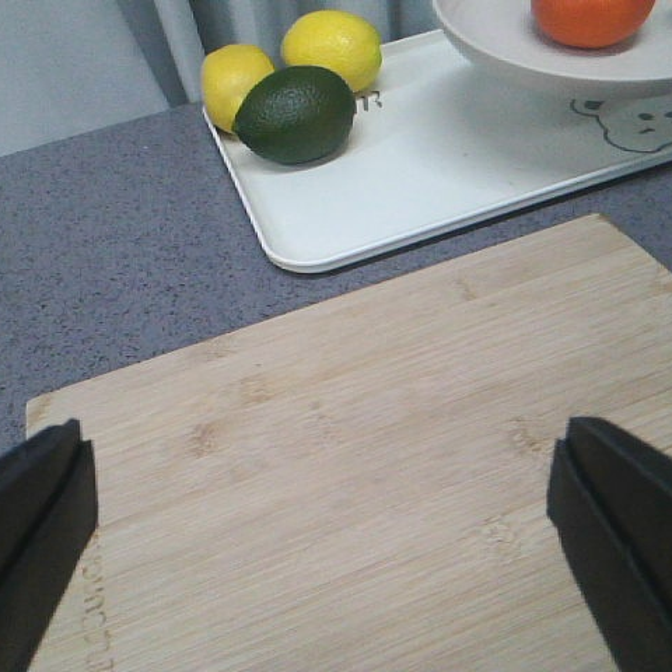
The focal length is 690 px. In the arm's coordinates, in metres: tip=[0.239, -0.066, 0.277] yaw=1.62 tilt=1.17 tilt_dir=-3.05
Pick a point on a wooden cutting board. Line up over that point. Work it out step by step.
Wooden cutting board: pixel (324, 475)
Where the gripper would land: below the image
Gap right in the image ≈ -0.008 m
Gap up in the image ≈ 0.102 m
Image right, in the arm's axes = (cos(yaw), sin(yaw)) = (cos(1.62), sin(1.62)) = (-0.049, 0.999)
Image up, in the arm's axes = (-sin(yaw), cos(yaw)) = (-0.999, -0.049)
Move = gap right * image right + gap up * image up = -0.008 * (-0.049, 0.999) + 0.102 * (-0.999, -0.049) = (-0.102, -0.013) m
New position = tip + move = (0.239, -0.066) + (-0.102, -0.013) = (0.137, -0.079) m
Distance to move = sqrt((-0.102)^2 + (-0.013)^2) = 0.103 m
Lined up already (within 0.02 m)? 0.103 >= 0.02, so no
